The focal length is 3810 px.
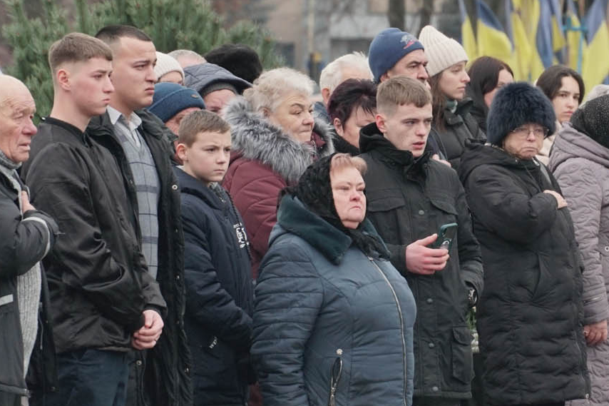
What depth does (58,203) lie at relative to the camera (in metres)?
12.8

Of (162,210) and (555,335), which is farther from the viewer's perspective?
(555,335)

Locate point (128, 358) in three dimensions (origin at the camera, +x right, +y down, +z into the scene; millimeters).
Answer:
(-601, 530, 13012)

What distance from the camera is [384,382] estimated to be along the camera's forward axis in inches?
535

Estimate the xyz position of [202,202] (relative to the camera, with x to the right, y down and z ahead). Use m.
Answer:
(-0.38, 0.00, 14.06)

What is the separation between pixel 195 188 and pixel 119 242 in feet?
3.59

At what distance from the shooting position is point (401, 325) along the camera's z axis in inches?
539

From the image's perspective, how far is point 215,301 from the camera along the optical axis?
13.8m

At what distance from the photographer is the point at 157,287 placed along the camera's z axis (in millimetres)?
13201

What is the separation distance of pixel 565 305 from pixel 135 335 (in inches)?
148

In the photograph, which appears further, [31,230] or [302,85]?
[302,85]

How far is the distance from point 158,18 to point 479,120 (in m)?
7.41

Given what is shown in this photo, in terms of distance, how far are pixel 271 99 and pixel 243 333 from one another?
5.63 ft

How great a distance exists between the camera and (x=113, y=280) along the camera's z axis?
1271cm

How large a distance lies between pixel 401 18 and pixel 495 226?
5471cm

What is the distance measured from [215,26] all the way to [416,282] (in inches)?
477

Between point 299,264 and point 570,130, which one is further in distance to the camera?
point 570,130

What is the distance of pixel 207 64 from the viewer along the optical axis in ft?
56.8

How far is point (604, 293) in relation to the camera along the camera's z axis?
1688 centimetres

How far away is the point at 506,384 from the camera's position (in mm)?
16153

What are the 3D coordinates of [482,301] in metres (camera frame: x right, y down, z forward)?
(0.76, 0.42, 16.36)
